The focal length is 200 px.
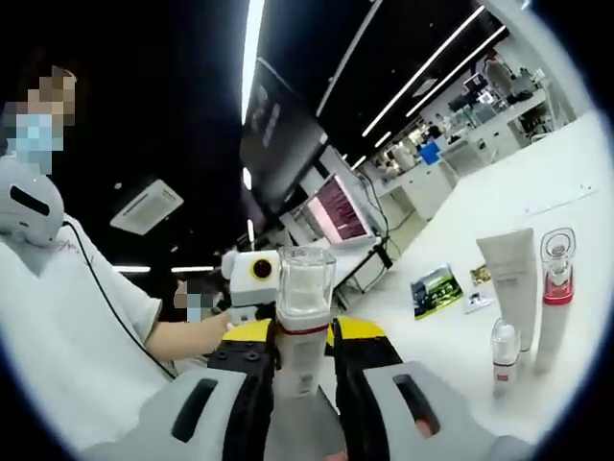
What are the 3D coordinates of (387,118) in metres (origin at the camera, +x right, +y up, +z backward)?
(2.312, 3.117, -4.659)

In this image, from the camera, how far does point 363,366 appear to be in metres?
0.063

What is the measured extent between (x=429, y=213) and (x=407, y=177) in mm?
704

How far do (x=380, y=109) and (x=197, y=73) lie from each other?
4279mm

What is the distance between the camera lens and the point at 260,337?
8.7 centimetres

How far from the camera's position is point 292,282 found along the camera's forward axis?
98 millimetres

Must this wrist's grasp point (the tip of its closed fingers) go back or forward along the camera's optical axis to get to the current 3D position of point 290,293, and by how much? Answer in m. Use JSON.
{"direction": "back", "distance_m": 0.029}

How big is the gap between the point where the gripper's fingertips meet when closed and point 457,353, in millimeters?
266

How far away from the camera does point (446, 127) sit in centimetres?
371.0

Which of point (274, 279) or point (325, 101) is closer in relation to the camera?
point (274, 279)

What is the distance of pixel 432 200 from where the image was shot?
7.853 feet

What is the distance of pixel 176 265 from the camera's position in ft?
13.804

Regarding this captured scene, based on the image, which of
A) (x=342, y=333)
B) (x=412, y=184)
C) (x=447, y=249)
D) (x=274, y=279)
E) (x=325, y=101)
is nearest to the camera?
(x=342, y=333)

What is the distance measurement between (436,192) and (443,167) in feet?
1.351

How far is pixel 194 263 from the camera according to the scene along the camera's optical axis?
14.776ft

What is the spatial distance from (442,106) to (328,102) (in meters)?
3.334

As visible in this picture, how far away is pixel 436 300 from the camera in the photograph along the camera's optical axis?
35.0 cm

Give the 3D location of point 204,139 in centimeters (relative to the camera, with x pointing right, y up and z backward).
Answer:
(-125.4, 116.6, -218.4)

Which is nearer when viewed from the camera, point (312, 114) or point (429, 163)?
point (312, 114)

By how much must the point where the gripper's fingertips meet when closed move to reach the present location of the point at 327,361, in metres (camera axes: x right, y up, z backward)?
(0.047, -0.259, -0.290)

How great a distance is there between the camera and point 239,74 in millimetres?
1598

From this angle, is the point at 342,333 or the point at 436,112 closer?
the point at 342,333

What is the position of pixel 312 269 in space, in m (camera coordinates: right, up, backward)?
(0.004, -0.018, -0.098)

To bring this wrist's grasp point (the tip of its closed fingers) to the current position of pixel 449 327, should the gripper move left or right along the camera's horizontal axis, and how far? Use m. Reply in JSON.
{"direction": "right", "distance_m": 0.245}

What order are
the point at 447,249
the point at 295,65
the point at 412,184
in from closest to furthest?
the point at 447,249 < the point at 295,65 < the point at 412,184

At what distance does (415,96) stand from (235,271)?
6110 mm

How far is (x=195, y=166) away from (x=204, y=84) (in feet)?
4.203
